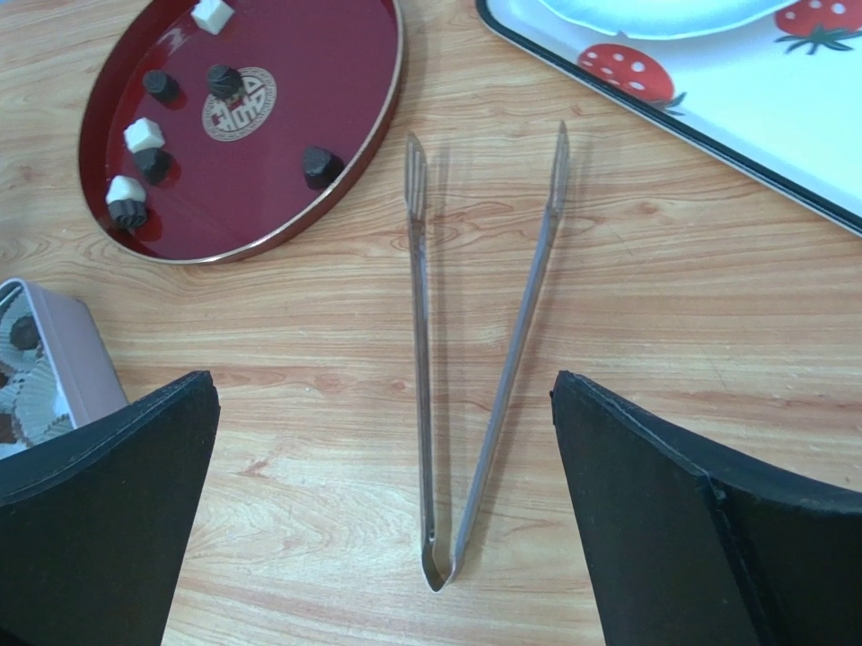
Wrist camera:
Is the straight-line separation between the red plate at (314, 50) and the gripper's fingertips at most 20 cm?
1: No
2: Yes

1

Imagine sliding the red plate at (314, 50) to where the dark round chocolate at (226, 83) is: how far left/right, up/down and forward/back does it go, by the camera's axes?
1: left: 7.4 cm, down: 2.3 cm, forward: 0.9 cm
2: right: 7.4 cm, up: 2.3 cm, forward: 0.9 cm
3: right: 7.4 cm, down: 2.3 cm, forward: 0.9 cm
4: left: 7.4 cm, up: 2.3 cm, forward: 0.9 cm

1

